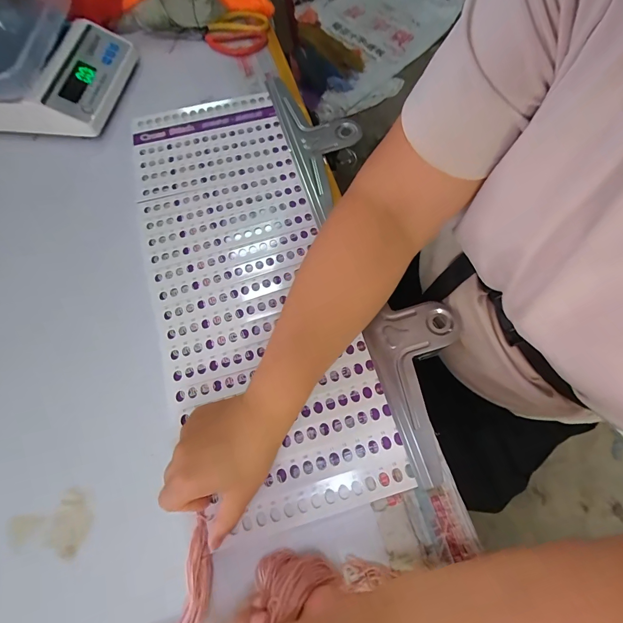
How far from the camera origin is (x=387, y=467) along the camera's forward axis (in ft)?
1.097

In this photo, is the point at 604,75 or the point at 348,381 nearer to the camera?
the point at 604,75

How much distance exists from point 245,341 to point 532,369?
300 mm

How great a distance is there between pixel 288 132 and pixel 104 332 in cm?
43.8

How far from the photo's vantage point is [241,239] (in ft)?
1.447

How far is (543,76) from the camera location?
0.639 ft

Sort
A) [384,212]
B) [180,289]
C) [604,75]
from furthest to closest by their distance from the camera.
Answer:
[180,289], [384,212], [604,75]

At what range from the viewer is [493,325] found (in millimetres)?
349

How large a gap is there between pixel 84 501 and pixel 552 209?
472mm

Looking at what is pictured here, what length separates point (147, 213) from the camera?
461mm

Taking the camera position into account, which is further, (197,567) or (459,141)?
(197,567)

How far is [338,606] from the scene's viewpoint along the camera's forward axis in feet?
0.805

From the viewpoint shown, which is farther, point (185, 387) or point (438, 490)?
point (185, 387)

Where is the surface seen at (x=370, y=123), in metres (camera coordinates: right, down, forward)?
(0.223, -0.706, 1.285)

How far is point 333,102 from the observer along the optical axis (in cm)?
129.6

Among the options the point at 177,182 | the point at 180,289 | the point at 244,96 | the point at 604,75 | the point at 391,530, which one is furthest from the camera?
the point at 244,96

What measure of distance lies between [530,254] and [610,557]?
21.1 cm

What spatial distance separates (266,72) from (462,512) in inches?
25.88

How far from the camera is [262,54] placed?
0.562 metres

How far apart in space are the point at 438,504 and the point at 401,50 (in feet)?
5.501

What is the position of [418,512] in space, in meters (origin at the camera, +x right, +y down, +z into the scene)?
(0.099, 0.187, 0.319)

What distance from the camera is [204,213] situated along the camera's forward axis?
17.82 inches

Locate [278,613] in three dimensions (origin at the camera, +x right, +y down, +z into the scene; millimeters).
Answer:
(-24, 220, 249)
